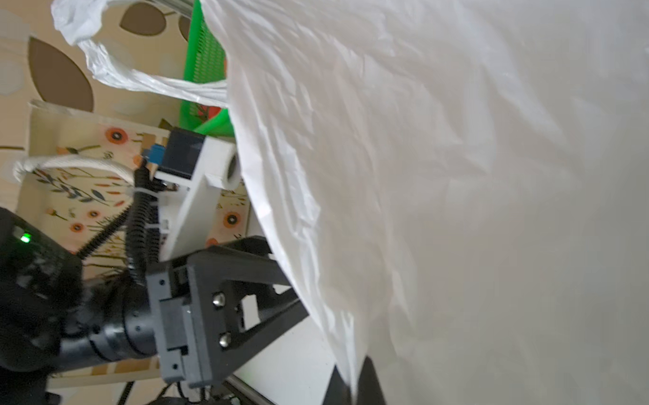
Length of the straight line joining the point at x=175, y=17 and the point at x=20, y=283?
a) 1.605 m b) 0.185 m c) 0.380 m d) 0.781 m

d

How far off is the point at x=0, y=225 from whoever took this picture?
a) 0.125 m b) 0.181 m

b

Which one is more in the foreground, the point at x=78, y=230 or the point at x=35, y=59?
a) the point at x=35, y=59 b) the point at x=78, y=230

b

Say the depth of the point at x=175, y=17.
a) 0.413 m b) 0.216 m c) 0.113 m d) 0.790 m

d

Need depth of the point at x=20, y=283 from the camera.
a) 0.186 m b) 0.409 m

a

Tell me the distance from the viewpoint to the point at x=196, y=334.
a) 0.115 m b) 0.075 m c) 0.177 m

c

